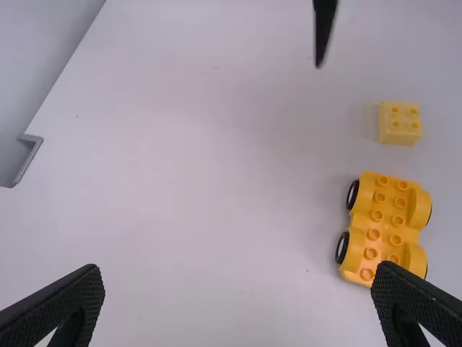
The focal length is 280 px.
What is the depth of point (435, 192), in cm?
25.5
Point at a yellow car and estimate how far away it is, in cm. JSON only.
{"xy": [382, 223], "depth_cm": 22.9}
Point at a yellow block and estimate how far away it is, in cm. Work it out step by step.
Position in the image: (400, 124)
Edges: (399, 101), (399, 144)
Span in the image = 144 − 101 = 43 px
True span ≈ 4.3 cm
Distance from the camera = focal length × true span ÷ span in the image = 280 × 4.3 ÷ 43 = 28.0 cm
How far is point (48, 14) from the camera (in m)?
0.367
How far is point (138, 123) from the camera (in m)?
0.325
